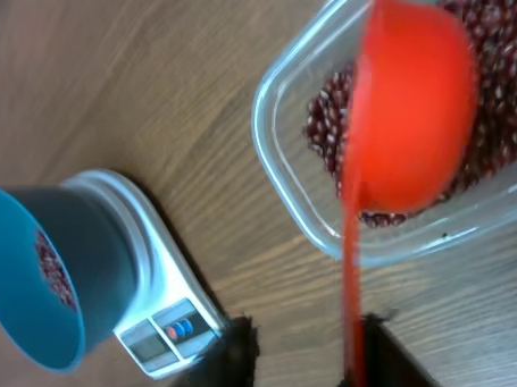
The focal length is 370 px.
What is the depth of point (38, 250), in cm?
37.1
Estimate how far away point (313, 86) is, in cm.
20.6
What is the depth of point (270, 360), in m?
0.34
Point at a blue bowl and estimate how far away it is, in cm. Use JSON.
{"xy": [56, 333], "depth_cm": 35.4}
